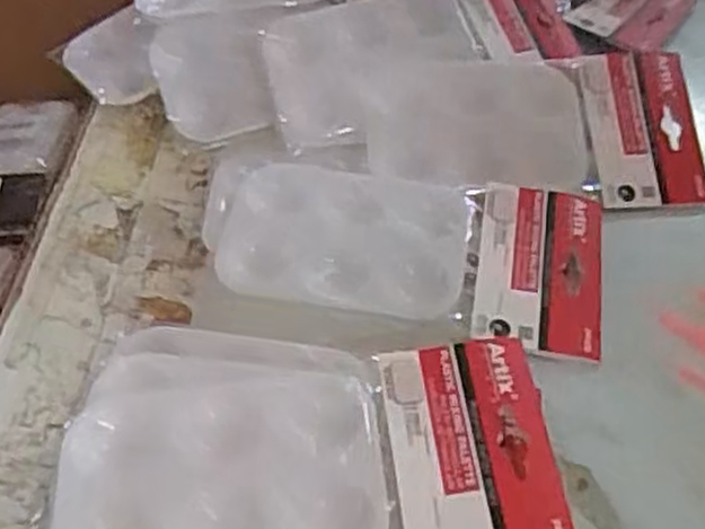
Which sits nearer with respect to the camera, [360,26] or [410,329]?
[410,329]

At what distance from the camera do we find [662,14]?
59.2cm

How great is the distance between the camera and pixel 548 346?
414mm

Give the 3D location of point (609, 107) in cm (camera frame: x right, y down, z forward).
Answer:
(14.8, -9.0, 49.1)

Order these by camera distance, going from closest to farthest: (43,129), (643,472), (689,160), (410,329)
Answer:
(643,472) → (410,329) → (689,160) → (43,129)

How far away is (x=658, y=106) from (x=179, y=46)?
11.62 inches

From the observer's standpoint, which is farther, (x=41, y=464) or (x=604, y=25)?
(x=604, y=25)

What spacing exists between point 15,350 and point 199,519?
0.158 metres

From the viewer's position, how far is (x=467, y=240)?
0.439 meters

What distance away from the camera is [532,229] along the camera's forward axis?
0.451 m

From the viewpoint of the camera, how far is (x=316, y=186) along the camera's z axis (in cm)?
46.8

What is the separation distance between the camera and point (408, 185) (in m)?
0.464

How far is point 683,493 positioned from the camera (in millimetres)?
362

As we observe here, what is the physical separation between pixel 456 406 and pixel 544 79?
0.221 metres

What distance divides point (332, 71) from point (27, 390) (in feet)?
0.801

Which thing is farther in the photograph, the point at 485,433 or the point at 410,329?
the point at 410,329

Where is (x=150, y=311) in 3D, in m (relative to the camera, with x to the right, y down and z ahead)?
(-0.101, 0.024, 0.444)

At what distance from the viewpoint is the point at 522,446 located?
348 mm

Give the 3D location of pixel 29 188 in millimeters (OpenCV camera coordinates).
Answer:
(-279, -66, 770)

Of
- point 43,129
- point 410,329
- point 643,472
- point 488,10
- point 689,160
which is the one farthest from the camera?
point 43,129

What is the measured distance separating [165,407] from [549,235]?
0.703 feet

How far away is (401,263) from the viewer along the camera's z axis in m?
0.437

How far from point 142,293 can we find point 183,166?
9.9 centimetres
